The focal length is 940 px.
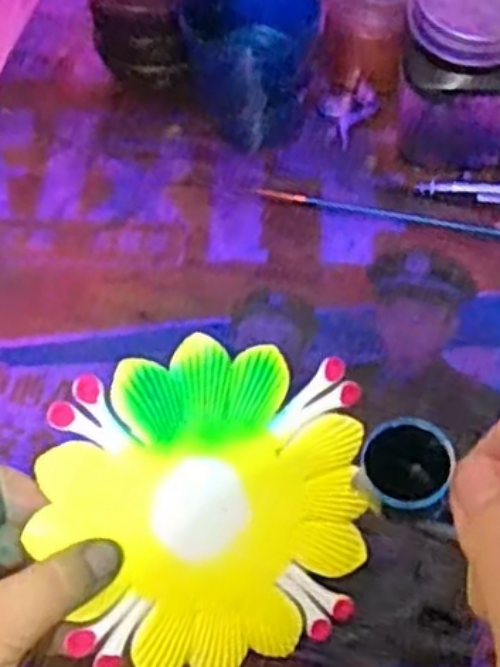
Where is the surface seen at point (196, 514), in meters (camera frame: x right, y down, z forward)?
(-0.020, 0.067, 0.344)

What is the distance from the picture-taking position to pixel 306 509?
358 mm

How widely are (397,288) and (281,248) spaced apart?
0.220 feet

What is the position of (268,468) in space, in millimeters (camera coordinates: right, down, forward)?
(7, 51, 352)

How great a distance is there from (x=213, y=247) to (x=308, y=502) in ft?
0.656

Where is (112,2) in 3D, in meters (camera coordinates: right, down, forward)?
(-0.078, -0.187, 0.545)

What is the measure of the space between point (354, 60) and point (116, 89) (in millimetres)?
143

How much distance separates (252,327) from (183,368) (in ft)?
0.499

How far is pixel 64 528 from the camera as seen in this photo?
1.076ft

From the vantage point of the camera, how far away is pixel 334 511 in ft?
1.189

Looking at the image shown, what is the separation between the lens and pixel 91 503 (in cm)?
33.1

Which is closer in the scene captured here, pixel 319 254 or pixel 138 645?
pixel 138 645

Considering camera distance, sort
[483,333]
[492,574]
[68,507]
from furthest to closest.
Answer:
1. [483,333]
2. [68,507]
3. [492,574]

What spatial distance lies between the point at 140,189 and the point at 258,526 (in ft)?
0.825

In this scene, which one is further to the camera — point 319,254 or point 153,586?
point 319,254

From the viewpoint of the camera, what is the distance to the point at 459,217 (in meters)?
0.518

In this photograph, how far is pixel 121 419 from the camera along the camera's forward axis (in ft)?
1.094

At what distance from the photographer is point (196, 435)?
1.124 feet

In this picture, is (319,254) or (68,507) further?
(319,254)

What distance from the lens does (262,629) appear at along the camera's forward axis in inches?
13.90

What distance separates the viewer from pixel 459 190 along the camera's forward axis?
522 mm

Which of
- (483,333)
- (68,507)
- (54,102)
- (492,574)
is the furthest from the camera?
(54,102)

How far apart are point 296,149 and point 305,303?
0.103 m
